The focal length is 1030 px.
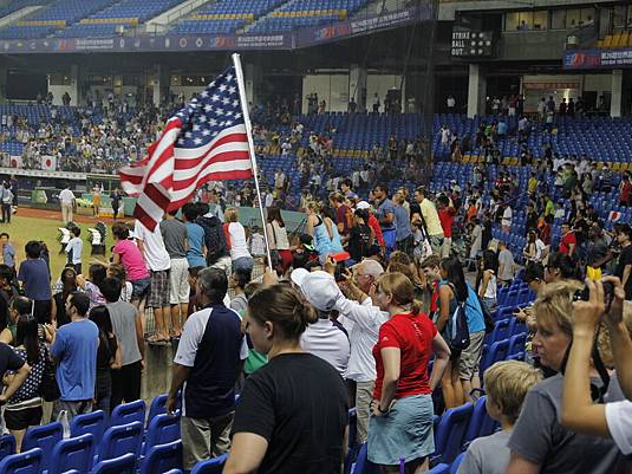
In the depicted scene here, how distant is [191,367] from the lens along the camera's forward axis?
5.80 m

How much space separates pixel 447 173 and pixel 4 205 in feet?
43.3

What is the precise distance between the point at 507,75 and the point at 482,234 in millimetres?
19283

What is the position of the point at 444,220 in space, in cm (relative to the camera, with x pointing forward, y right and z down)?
(1687, 211, -27)

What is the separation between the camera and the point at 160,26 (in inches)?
1670

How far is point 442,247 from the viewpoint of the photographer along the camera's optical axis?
52.5 feet

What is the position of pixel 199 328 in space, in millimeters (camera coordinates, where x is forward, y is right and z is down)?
(5775, -659, 513)

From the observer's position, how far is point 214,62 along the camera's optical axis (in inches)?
1690

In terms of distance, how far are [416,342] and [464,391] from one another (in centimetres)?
275

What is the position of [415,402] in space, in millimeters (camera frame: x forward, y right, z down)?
(5787, 559, 932)

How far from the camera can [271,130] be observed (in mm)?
25850

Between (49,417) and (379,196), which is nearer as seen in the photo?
(49,417)

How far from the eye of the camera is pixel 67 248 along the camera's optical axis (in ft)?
59.0

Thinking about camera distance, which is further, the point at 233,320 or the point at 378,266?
the point at 378,266

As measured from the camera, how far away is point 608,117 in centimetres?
3275

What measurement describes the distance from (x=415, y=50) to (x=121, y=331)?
40.1 feet

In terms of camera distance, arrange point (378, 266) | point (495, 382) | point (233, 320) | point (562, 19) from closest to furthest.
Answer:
point (495, 382)
point (233, 320)
point (378, 266)
point (562, 19)

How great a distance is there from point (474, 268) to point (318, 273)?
13768 mm

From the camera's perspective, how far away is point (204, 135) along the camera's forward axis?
7.57m

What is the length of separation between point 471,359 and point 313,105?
57.7ft

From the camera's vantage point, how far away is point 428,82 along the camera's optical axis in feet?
64.7

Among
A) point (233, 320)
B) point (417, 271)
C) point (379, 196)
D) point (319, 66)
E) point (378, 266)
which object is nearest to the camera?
point (233, 320)

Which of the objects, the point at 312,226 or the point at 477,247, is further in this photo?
the point at 477,247
